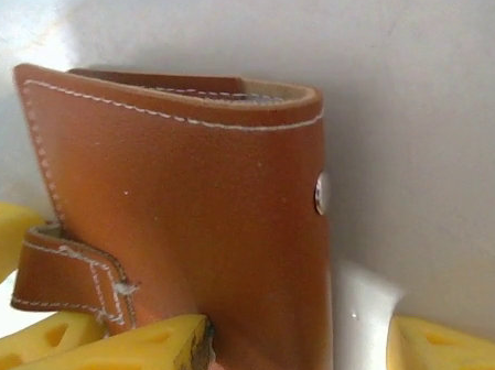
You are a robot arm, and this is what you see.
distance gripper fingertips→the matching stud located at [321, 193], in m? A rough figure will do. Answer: approximately 0.04m
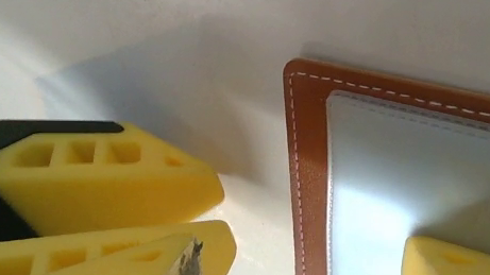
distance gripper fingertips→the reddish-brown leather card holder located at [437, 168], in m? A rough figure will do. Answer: approximately 0.04m
